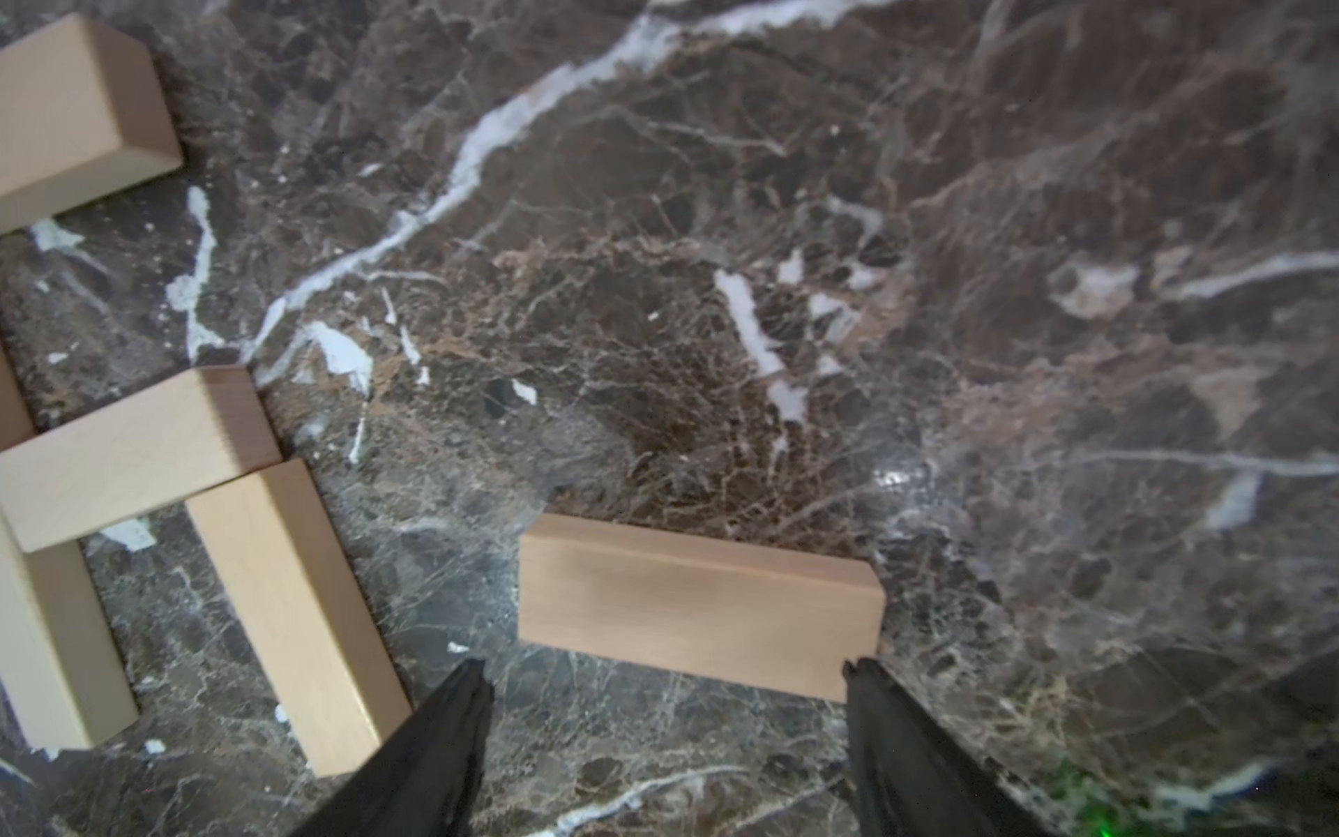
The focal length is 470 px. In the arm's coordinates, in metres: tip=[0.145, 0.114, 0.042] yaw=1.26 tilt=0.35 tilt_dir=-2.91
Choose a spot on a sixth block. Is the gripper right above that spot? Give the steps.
Sixth block: at (699, 616)
Where the gripper would land: (683, 624)
Offset right in the image: about 0.004 m
Offset up in the image: about 0.002 m
Image right, in the arm's axes = (cos(yaw), sin(yaw)) = (cos(1.26), sin(1.26)) = (0.306, 0.952)
Image up, in the arm's axes = (-sin(yaw), cos(yaw)) = (-0.952, 0.306)
Move = offset right * image right + offset up * image up = 0.004 * (0.306, 0.952) + 0.002 * (-0.952, 0.306) = (-0.001, 0.004) m
New position = tip + move = (0.145, 0.114) + (-0.001, 0.004) = (0.144, 0.118) m
Length of the move = sqrt((-0.001)^2 + 0.004^2) = 0.004 m
Lined up (within 0.02 m)? 0.004 < 0.02, so yes
